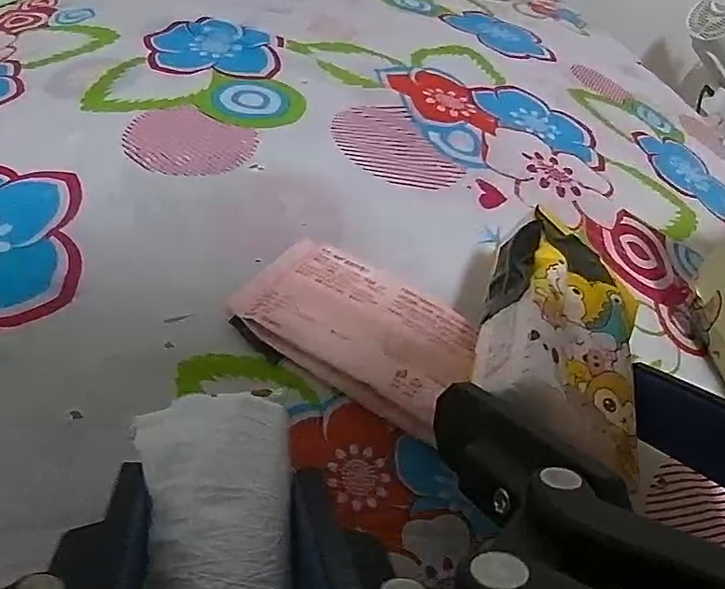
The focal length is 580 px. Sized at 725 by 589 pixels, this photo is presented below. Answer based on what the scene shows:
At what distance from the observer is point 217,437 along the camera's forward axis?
0.355 ft

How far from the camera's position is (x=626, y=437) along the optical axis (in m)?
0.13

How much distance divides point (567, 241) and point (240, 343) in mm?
100

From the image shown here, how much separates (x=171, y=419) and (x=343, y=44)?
26.1 centimetres

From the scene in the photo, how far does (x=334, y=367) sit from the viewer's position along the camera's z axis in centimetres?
14.5

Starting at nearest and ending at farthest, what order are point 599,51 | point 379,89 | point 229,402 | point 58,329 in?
point 229,402 < point 58,329 < point 379,89 < point 599,51

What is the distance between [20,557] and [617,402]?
143 millimetres

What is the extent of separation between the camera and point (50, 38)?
0.871ft

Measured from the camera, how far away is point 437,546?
125mm

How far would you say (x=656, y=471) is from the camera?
6.04 inches

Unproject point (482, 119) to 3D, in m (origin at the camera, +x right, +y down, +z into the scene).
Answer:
(0.063, -0.085, 0.273)

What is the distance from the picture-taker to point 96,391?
5.14 inches

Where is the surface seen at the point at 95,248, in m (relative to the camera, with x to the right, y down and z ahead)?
(-0.081, -0.015, 0.163)

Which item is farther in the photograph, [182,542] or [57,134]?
[57,134]

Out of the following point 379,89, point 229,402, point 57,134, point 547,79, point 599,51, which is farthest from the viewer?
point 599,51

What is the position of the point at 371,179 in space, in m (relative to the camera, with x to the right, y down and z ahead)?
(0.005, -0.043, 0.216)

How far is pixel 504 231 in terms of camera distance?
8.41 inches

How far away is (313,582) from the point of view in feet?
0.28

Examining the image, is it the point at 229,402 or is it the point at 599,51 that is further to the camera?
the point at 599,51

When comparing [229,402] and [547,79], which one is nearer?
[229,402]

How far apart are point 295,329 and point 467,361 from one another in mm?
47

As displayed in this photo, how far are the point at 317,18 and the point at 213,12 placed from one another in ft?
0.21

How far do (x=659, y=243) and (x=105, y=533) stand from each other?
0.805ft
